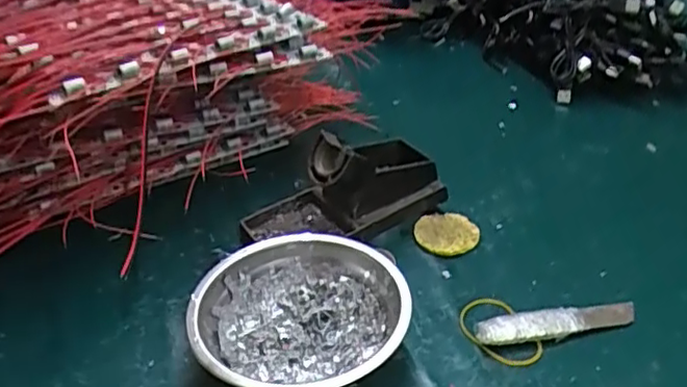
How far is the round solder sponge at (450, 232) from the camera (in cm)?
48.5
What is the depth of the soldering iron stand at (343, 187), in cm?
48.6
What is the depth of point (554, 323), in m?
0.40
